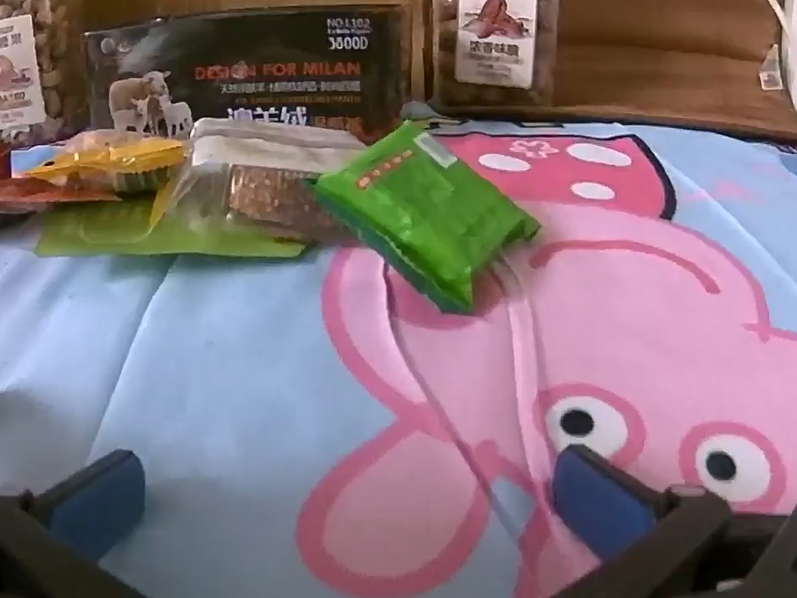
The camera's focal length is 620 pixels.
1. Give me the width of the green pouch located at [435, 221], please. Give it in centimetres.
I'd say 5.7 cm.
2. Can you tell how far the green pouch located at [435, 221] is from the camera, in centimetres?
That's 20.3 cm.
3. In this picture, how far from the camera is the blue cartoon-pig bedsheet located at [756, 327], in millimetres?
Its depth is about 189 mm.
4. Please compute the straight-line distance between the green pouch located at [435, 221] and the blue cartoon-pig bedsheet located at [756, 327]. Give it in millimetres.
I get 124 mm.
